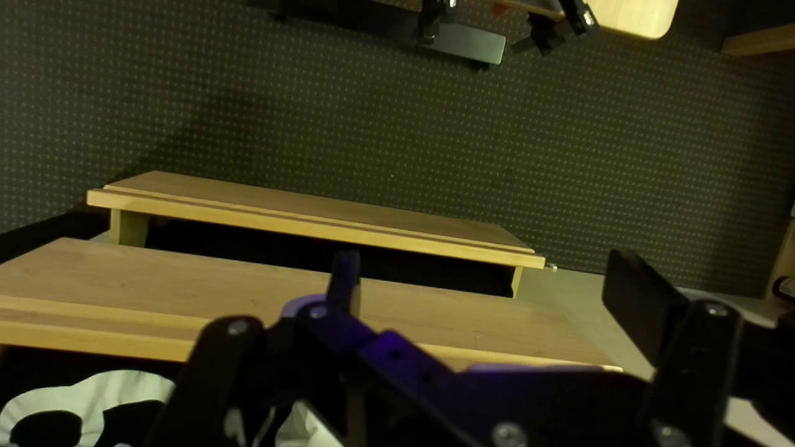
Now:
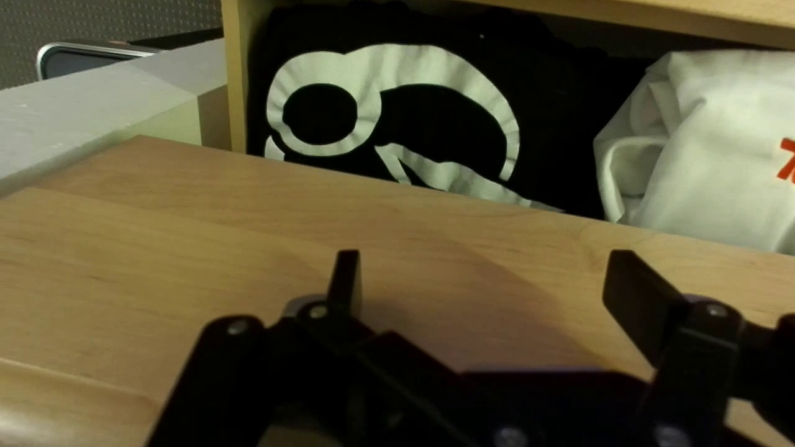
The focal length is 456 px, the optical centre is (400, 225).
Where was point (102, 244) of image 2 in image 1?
out of view
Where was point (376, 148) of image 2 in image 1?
out of view
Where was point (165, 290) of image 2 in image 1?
out of view
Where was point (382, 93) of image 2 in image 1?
[105, 412]
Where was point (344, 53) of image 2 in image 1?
[70, 385]
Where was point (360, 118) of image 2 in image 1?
[85, 433]
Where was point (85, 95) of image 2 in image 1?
out of view
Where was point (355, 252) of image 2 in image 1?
moved
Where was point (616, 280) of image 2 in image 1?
on the gripper
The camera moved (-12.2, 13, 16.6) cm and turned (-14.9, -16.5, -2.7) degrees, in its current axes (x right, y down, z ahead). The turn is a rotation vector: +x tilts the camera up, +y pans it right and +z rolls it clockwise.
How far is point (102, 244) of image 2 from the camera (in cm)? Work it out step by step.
In image 1: out of view, so can't triangulate
Depth by eye ≈ 18.9 cm
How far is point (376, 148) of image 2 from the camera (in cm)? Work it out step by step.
In image 1: out of view, so can't triangulate
Depth by eye ≈ 33.2 cm
